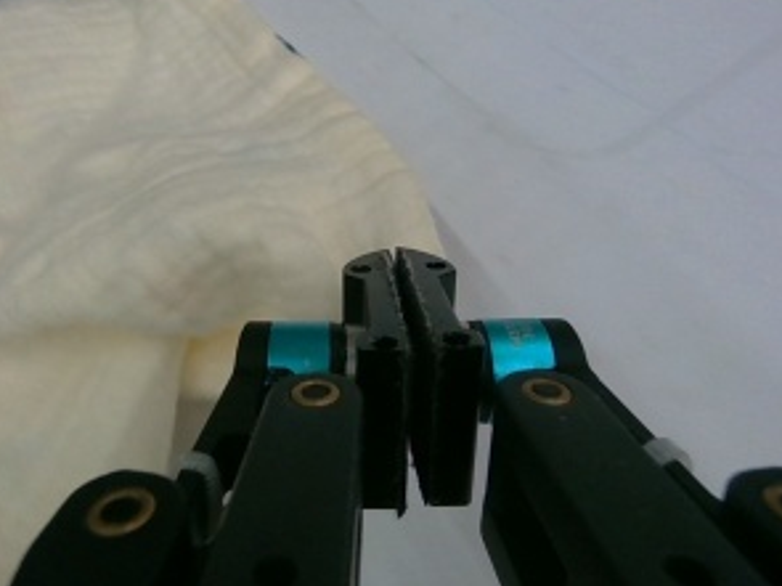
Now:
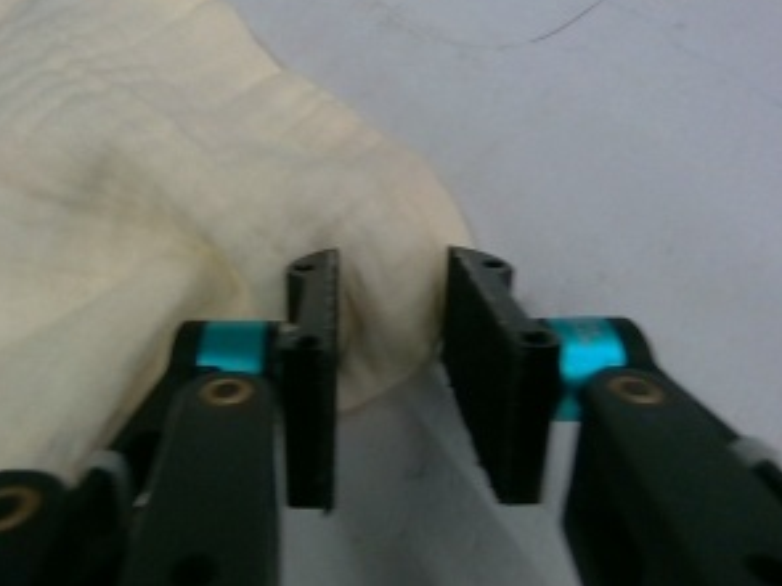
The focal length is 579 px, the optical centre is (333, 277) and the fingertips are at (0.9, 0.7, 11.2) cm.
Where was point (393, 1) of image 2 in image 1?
[493, 109]
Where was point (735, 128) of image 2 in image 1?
[755, 237]
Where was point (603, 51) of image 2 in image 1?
[655, 165]
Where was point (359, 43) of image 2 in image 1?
[463, 142]
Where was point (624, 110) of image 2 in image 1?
[667, 215]
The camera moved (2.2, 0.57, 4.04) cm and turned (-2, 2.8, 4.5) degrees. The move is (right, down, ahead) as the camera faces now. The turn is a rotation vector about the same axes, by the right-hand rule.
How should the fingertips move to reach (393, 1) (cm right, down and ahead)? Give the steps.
In image 1: (493, 109)
Lens distortion: small
Corrected for the turn = (493, 109) rotated by (2, -2.8, -4.5) degrees = (450, 78)
Parallax in y = 78 - 1 = 77 px
Pixels from centre = 78 - 277 = -199 px
Depth = (focal length · move down - pixels from centre · move ahead) / parallax = (579 · 0.57 - (-199) · 4.04) / 77 = (330.03 - (-803.96)) / 77 = 1133.99 / 77 = 14.7 cm
Right of the camera = (x - centre x) · depth / focal length = (393 - 333) · 14.7 / 579 = 1.5 cm
Down from the camera = (y - centre y) · depth / focal length = (1 - 277) · 14.7 / 579 = -7.0 cm
From the fingertips = (right, down, depth) - fingertips = (1.5, -7.0, 14.7) - (0.9, 0.7, 11.2) = (0.6, -7.7, 3.5) cm
Between the fingers? no
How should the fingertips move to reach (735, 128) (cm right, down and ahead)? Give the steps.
In image 1: (755, 237)
Lens distortion: small
Corrected for the turn = (755, 237) rotated by (2, -2.8, -4.5) degrees = (710, 187)
Parallax in y = 187 - 128 = 59 px
Pixels from centre = 187 - 277 = -90 px
Depth = (focal length · move down - pixels from centre · move ahead) / parallax = (579 · 0.57 - (-90) · 4.04) / 59 = (330.03 - (-363.6)) / 59 = 693.63 / 59 = 11.8 cm
Right of the camera = (x - centre x) · depth / focal length = (735 - 333) · 11.8 / 579 = 8.2 cm
Down from the camera = (y - centre y) · depth / focal length = (128 - 277) · 11.8 / 579 = -3.0 cm
From the fingertips = (right, down, depth) - fingertips = (8.2, -3.0, 11.8) - (0.9, 0.7, 11.2) = (7.3, -3.7, 0.6) cm
Between the fingers? no
